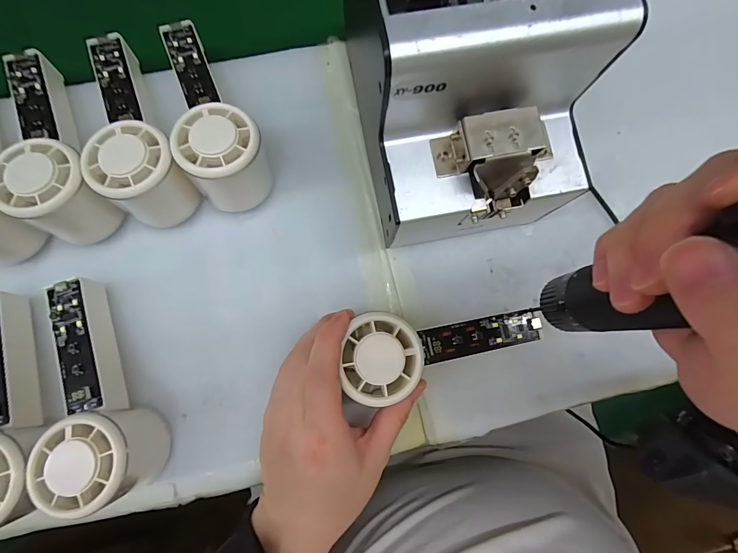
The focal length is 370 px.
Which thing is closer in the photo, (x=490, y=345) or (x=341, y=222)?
(x=490, y=345)

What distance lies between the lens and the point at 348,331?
22.3cm

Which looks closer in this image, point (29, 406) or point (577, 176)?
point (577, 176)

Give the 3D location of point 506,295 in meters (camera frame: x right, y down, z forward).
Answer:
(0.109, 0.016, 0.289)

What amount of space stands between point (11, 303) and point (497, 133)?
1.146 ft

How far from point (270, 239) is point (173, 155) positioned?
9.0cm

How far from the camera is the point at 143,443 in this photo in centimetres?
26.7

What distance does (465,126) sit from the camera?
20.3cm

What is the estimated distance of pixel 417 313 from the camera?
286mm

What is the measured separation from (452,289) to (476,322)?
1.64 inches

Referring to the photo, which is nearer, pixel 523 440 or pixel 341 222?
pixel 341 222

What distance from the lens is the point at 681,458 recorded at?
167 mm

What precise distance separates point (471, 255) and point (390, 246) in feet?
0.22

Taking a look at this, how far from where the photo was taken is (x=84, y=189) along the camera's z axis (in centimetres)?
24.5

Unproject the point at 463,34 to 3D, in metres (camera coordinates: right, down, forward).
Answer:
(0.042, -0.108, 0.163)

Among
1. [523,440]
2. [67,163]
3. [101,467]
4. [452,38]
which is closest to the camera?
[452,38]

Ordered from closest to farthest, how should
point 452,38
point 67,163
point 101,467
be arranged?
point 452,38, point 101,467, point 67,163

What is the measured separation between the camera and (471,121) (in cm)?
20.3

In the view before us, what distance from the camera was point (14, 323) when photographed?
26.3 centimetres

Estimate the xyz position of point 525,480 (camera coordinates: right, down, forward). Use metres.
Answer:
(0.147, 0.192, 0.342)

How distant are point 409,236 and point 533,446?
26.6cm

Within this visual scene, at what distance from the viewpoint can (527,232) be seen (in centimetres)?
29.8

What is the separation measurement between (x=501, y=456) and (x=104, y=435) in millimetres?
356
